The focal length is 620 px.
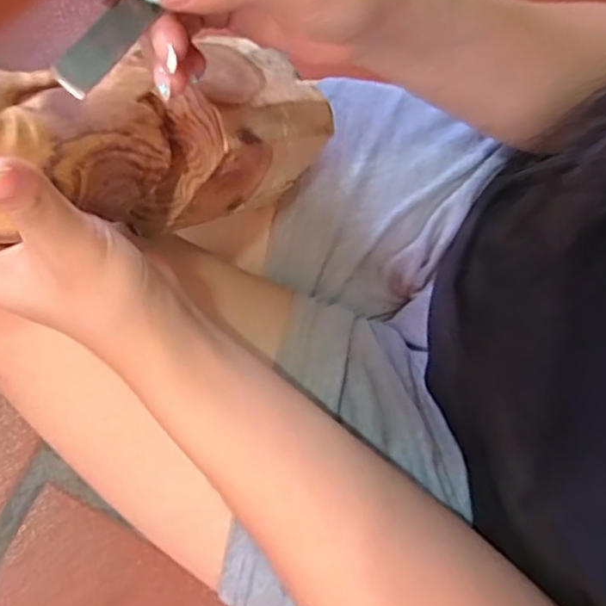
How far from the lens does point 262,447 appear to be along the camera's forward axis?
0.883ft

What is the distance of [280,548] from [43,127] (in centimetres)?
18.8

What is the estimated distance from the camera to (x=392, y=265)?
0.400 meters

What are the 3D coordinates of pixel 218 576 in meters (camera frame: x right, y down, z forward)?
(-0.045, 0.131, 0.331)

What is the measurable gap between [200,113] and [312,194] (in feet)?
0.455

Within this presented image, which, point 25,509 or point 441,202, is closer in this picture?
point 441,202

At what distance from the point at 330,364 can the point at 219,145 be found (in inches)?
5.31

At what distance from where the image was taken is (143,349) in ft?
0.805

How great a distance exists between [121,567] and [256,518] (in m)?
0.232

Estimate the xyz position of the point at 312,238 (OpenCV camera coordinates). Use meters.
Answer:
(0.004, -0.043, 0.399)

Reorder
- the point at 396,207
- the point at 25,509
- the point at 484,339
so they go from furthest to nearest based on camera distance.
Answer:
the point at 25,509 > the point at 396,207 > the point at 484,339

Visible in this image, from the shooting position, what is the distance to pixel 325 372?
339mm

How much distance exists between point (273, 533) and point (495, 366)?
0.131 m

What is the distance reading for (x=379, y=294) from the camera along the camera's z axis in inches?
16.06

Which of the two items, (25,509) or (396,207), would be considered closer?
(396,207)

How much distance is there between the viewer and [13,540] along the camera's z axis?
1.442ft

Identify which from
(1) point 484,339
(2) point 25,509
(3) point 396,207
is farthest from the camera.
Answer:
(2) point 25,509

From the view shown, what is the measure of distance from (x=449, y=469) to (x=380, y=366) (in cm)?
5.8

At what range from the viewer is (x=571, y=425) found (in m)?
0.273

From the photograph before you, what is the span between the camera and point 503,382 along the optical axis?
0.316m

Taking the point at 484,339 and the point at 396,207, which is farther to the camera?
the point at 396,207

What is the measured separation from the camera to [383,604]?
0.274 metres

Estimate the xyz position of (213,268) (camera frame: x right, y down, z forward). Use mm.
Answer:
(-51, -21, 351)
